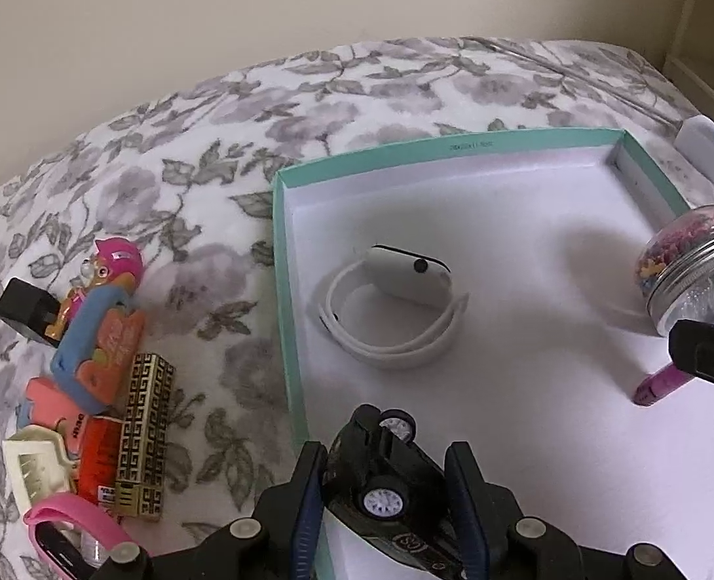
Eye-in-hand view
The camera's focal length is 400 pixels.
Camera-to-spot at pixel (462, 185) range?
228 millimeters.

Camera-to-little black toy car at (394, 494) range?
87 millimeters.

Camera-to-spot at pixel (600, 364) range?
159 millimeters.

